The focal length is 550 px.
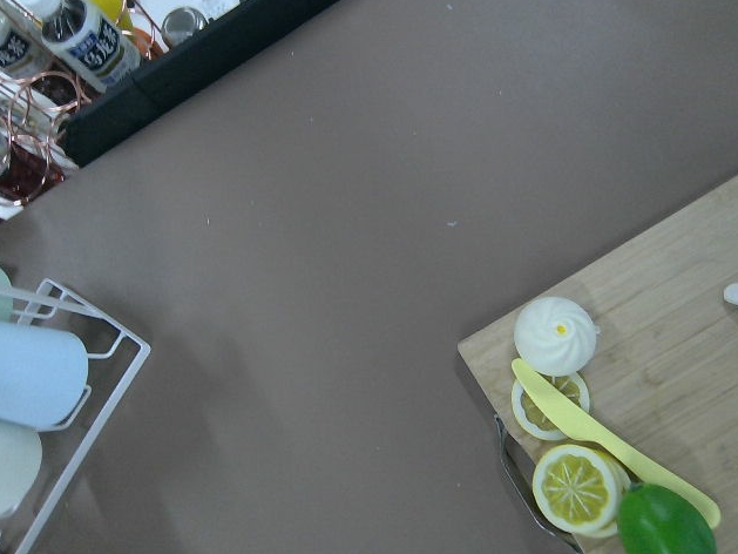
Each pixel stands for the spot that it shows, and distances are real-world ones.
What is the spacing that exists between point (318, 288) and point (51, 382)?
0.22 metres

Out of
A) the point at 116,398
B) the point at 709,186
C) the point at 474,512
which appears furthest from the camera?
the point at 116,398

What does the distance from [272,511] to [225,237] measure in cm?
24.9

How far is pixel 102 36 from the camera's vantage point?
1.713ft

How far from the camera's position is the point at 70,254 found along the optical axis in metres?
0.55

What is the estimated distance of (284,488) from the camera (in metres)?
0.46

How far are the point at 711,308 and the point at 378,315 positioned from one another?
26.2cm

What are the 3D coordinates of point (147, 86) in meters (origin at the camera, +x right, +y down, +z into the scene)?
(-0.215, -0.185, 0.530)

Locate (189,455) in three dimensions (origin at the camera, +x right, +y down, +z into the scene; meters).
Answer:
(-0.157, 0.156, 0.477)

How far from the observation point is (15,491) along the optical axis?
40.0 centimetres

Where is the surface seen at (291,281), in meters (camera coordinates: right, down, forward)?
(-0.071, 0.004, 0.499)

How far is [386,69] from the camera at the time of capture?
53.3 centimetres

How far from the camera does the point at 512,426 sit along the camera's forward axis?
421 millimetres

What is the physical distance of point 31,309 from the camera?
525 millimetres

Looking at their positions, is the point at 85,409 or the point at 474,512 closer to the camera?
the point at 474,512

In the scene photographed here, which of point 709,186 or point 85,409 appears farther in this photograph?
point 85,409

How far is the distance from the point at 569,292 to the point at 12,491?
17.62 inches

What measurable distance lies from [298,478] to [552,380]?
8.70 inches

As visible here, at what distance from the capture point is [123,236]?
1.778 feet

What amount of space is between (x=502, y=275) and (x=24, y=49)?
1.733 ft

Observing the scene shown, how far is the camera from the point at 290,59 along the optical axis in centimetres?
55.5

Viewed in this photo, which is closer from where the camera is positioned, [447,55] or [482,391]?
[482,391]

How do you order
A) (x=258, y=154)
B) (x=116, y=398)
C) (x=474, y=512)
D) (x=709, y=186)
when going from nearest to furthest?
(x=474, y=512)
(x=709, y=186)
(x=116, y=398)
(x=258, y=154)
